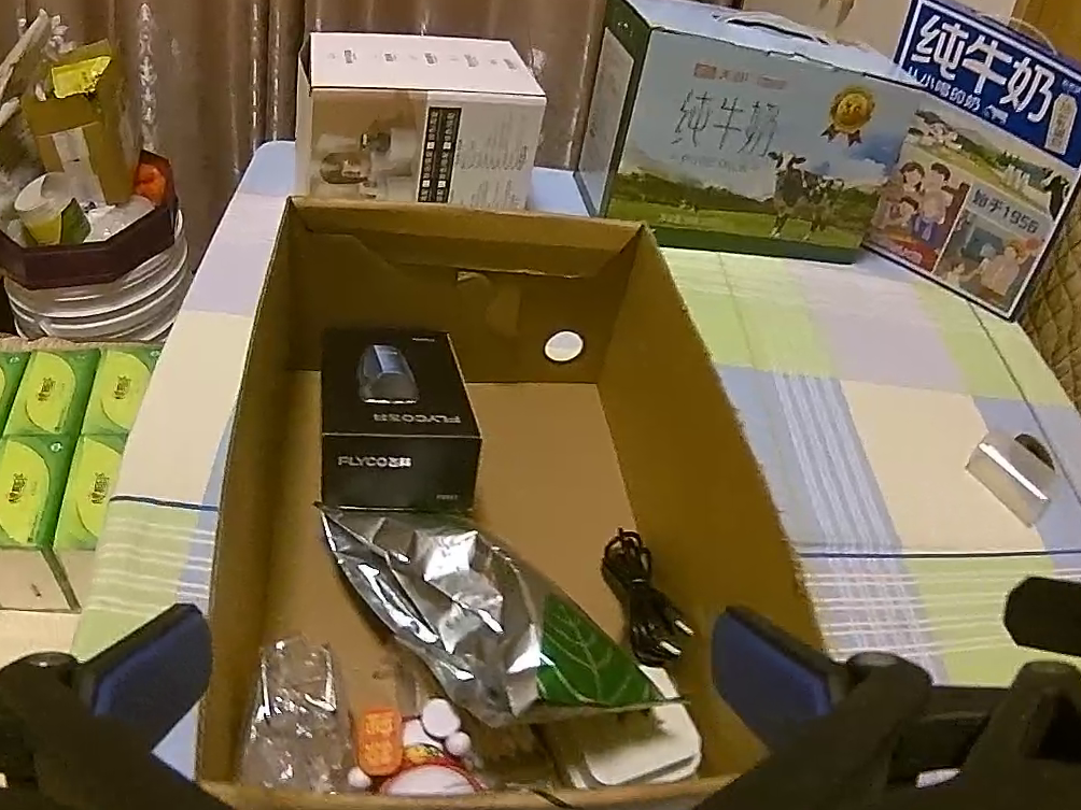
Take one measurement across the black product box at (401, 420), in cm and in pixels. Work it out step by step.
Real size ≈ 7.8 cm
Edges: (322, 420), (475, 420)
Size in pixels = 475 − 322 = 153 px
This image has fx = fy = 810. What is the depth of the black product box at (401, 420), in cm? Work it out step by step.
Distance from the camera = focal length × real size / size in pixels = 810 × 7.8 / 153 = 41.3 cm
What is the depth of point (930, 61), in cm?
61.6
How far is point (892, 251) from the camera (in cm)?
74.7
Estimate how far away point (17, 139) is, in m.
0.951
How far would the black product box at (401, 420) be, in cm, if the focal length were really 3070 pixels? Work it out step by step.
Distance from the camera = focal length × real size / size in pixels = 3070 × 7.8 / 153 = 156.5 cm
